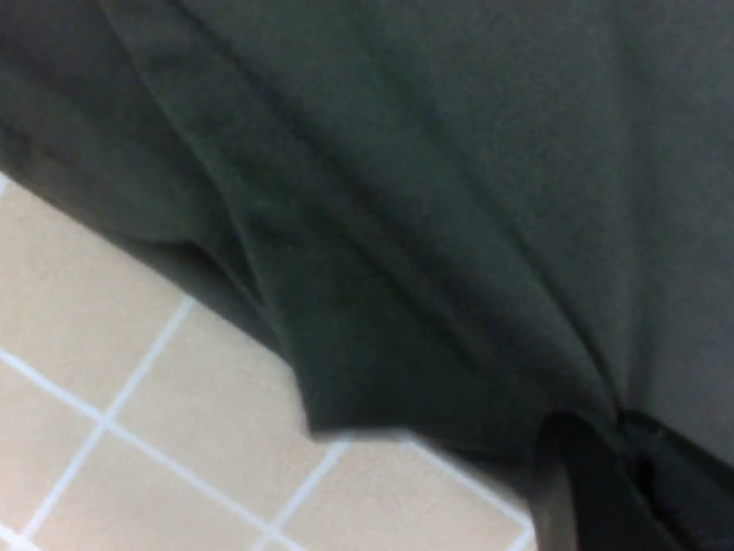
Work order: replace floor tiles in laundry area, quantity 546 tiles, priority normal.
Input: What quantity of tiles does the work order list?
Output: 546 tiles
Input: How far is the shirt at pixel <451, 192> from where the picture was taken?
Output: 13.9 cm
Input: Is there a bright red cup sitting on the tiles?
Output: No, there is no red cup on the tiles.
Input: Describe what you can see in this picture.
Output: A dark, wrinkled piece of fabric lies over beige tiles with pale grout lines, with something black at the bottom right.
Input: Which is the closer of the two, the spot at <157, 309> or the spot at <717, 40>?
Output: The spot at <717, 40>
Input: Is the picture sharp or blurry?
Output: Somewhat blurry
